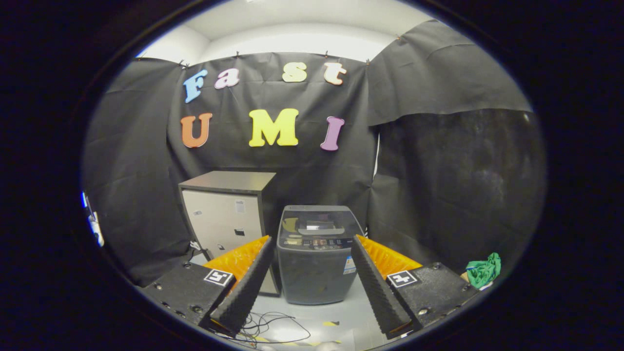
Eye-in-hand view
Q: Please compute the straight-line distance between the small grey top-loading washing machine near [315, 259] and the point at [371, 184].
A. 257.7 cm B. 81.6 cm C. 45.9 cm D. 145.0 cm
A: B
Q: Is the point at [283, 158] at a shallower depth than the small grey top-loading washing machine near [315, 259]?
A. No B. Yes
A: A
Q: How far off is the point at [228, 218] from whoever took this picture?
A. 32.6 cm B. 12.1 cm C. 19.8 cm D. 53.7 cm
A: D
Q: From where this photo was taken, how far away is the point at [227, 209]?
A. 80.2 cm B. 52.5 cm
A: B
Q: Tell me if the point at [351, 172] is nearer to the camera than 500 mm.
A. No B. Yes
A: A
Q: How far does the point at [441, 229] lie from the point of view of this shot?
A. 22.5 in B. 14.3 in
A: A
